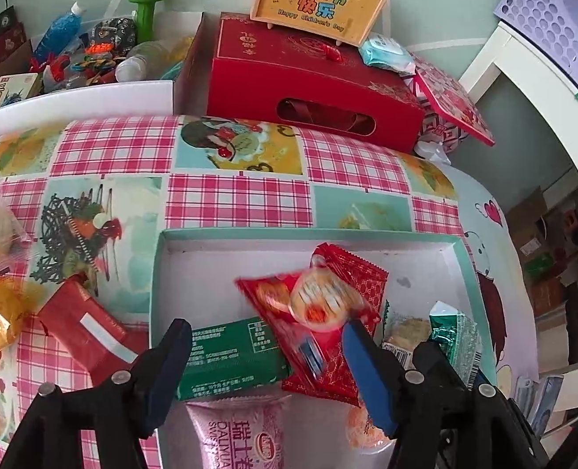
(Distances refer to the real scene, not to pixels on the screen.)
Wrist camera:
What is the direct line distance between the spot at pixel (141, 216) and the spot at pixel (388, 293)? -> 8.6 in
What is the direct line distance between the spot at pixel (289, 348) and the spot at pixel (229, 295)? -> 2.3 in
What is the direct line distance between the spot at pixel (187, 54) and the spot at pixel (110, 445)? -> 14.7 in
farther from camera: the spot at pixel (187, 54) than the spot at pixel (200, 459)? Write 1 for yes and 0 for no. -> 1
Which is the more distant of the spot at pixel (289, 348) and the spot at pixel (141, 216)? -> the spot at pixel (141, 216)
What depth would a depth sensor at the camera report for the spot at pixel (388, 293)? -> 8.9 in
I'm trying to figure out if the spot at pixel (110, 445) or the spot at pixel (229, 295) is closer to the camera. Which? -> the spot at pixel (110, 445)
